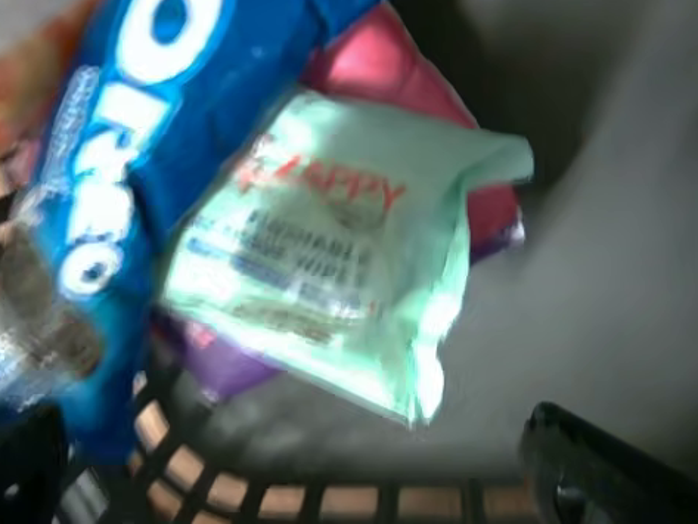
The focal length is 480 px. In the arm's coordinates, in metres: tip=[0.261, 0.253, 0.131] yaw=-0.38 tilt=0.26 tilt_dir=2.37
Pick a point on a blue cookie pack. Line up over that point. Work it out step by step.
Blue cookie pack: pixel (111, 214)
Where the gripper would land: (312, 361)
Error right in the image ≈ -0.045 m
Error up in the image ≈ 0.037 m
Image right, in the arm's axes = (cos(yaw), sin(yaw)) = (cos(-0.38), sin(-0.38)) = (0.929, -0.371)
Image up, in the arm's axes = (-sin(yaw), cos(yaw)) = (0.371, 0.929)
Move = error right × image right + error up × image up = -0.045 × (0.929, -0.371) + 0.037 × (0.371, 0.929) = (-0.028, 0.051) m
Goal = tip + move = (0.261, 0.253) + (-0.028, 0.051) = (0.233, 0.304) m
Distance to move = √((-0.028)² + 0.051²) = 0.058 m
Lined up before moving (within 0.02 m)? 0.058 ≥ 0.02, so no
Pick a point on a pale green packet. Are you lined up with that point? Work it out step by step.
Pale green packet: pixel (349, 259)
Where the gripper would land: (312, 361)
Error right in the image ≈ 0.008 m
Error up in the image ≈ 0.027 m
Image right, in the arm's axes = (cos(yaw), sin(yaw)) = (cos(-0.38), sin(-0.38)) = (0.929, -0.371)
Image up, in the arm's axes = (-sin(yaw), cos(yaw)) = (0.371, 0.929)
Move = error right × image right + error up × image up = 0.008 × (0.929, -0.371) + 0.027 × (0.371, 0.929) = (0.017, 0.022) m
Goal = tip + move = (0.261, 0.253) + (0.017, 0.022) = (0.278, 0.275) m
Distance to move = √(0.017² + 0.022²) = 0.028 m
Lined up (within 0.02 m)? 0.028 ≥ 0.02, so no
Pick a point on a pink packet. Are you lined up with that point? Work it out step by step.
Pink packet: pixel (385, 70)
Where the gripper would land: (312, 361)
Error right in the image ≈ 0.012 m
Error up in the image ≈ 0.068 m
Image right, in the arm's axes = (cos(yaw), sin(yaw)) = (cos(-0.38), sin(-0.38)) = (0.929, -0.371)
Image up, in the arm's axes = (-sin(yaw), cos(yaw)) = (0.371, 0.929)
Move = error right × image right + error up × image up = 0.012 × (0.929, -0.371) + 0.068 × (0.371, 0.929) = (0.036, 0.059) m
Goal = tip + move = (0.261, 0.253) + (0.036, 0.059) = (0.297, 0.312) m
Distance to move = √(0.036² + 0.059²) = 0.069 m
Lined up (within 0.02 m)? 0.069 ≥ 0.02, so no
